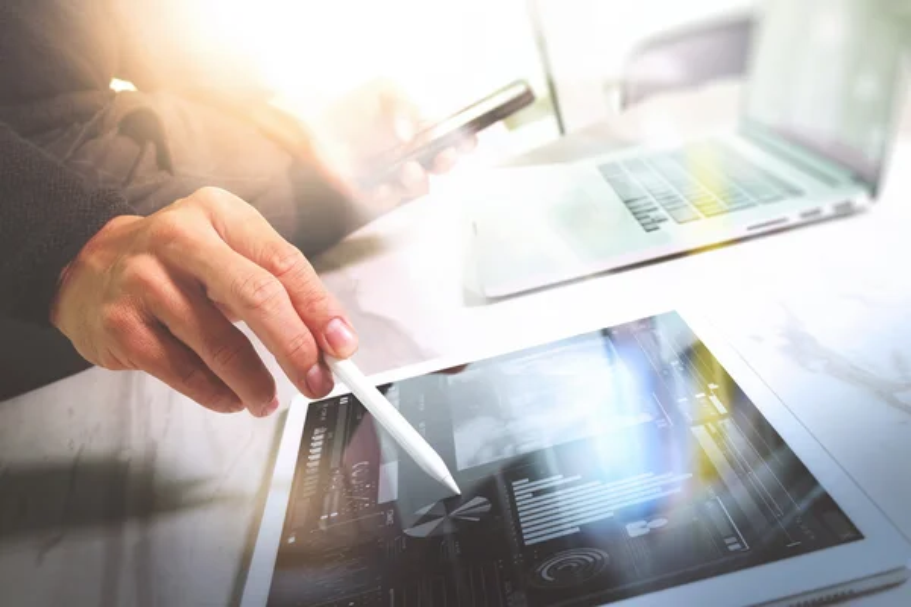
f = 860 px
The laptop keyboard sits 0.863m from the camera.
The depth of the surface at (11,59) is 0.884m.
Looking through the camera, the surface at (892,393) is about 0.582m away.
